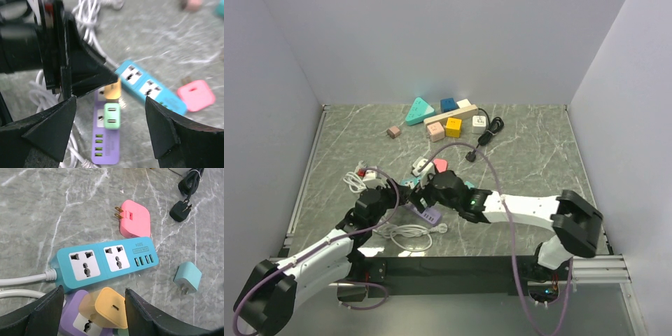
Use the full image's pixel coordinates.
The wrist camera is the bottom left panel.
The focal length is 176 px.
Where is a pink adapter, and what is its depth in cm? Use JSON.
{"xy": [135, 218], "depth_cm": 29.5}
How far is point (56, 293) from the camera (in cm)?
12.8
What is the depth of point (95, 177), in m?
0.297
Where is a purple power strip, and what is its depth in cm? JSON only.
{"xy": [90, 330], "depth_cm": 19.1}
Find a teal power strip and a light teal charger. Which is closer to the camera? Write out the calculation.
Teal power strip: pixel (106, 261), depth ≈ 22.5 cm
Light teal charger: pixel (188, 277), depth ≈ 30.5 cm
Comparison: 22.5 < 30.5
Closer to the camera: teal power strip
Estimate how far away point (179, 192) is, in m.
0.421
